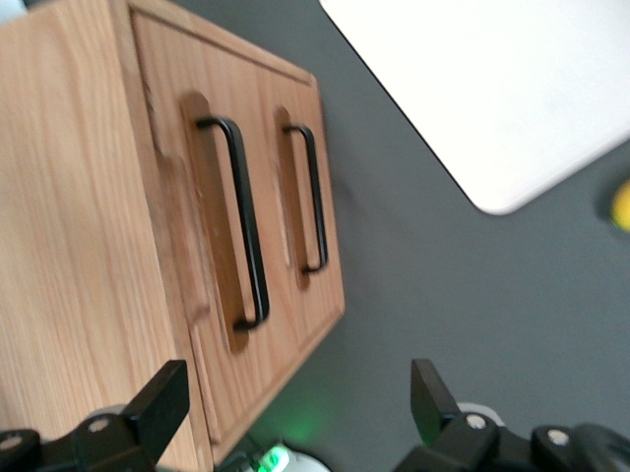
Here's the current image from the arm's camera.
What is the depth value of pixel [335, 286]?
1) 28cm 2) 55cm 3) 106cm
2) 55cm
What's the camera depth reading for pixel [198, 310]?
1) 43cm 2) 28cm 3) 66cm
2) 28cm
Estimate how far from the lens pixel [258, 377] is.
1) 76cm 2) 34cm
2) 34cm
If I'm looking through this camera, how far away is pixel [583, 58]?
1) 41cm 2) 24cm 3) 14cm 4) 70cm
1) 41cm
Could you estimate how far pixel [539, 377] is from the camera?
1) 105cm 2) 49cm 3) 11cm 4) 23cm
2) 49cm
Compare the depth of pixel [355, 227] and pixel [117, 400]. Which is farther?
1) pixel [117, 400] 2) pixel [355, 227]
2) pixel [355, 227]
